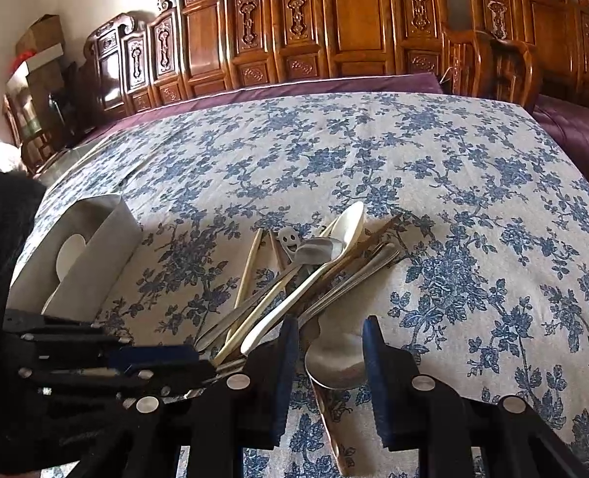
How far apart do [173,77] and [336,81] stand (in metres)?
0.847

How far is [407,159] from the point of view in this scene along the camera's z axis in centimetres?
33.0

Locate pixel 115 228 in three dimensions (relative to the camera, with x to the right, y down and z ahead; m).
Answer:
(-0.185, -0.012, 0.272)

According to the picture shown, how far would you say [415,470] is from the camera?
0.116 meters

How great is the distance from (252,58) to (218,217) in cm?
112.7

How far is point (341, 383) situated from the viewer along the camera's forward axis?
6.31 inches

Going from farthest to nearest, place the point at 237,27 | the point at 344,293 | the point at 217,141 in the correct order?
the point at 237,27, the point at 217,141, the point at 344,293

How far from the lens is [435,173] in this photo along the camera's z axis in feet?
0.991

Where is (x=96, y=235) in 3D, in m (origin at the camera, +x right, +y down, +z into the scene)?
(-0.192, -0.006, 0.246)

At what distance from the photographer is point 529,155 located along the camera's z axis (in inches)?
11.98

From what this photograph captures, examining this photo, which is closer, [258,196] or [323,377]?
[323,377]

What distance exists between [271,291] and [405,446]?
0.168 meters

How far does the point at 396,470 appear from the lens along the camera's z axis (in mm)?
119

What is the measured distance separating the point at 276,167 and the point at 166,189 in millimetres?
157

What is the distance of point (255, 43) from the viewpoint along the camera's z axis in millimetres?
1094

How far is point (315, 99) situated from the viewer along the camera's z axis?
548 millimetres

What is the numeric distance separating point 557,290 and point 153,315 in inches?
13.07

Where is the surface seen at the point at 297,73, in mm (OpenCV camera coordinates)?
(-5, -688, 1121)

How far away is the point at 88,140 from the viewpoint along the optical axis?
132.8 cm

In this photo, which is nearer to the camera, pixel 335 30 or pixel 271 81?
pixel 335 30

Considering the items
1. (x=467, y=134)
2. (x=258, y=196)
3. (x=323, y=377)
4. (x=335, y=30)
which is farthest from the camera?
(x=335, y=30)

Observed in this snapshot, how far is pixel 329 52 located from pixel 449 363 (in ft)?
3.950

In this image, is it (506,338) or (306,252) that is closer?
(506,338)
